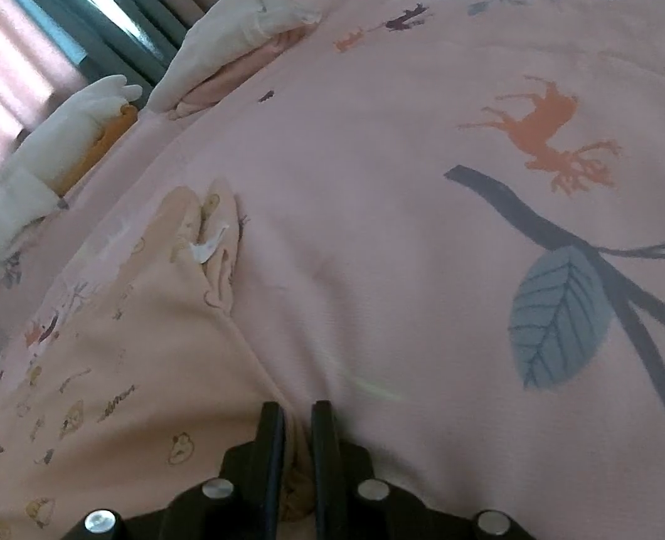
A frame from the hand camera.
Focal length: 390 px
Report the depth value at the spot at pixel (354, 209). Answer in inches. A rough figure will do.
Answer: around 7 in
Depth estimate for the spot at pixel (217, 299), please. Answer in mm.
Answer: around 168 mm
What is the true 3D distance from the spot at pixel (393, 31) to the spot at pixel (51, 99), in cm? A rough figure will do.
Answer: around 138 cm
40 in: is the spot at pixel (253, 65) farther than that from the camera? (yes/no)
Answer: no
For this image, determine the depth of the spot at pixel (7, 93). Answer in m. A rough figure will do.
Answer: around 0.97 m
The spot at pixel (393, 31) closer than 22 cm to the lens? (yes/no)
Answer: no
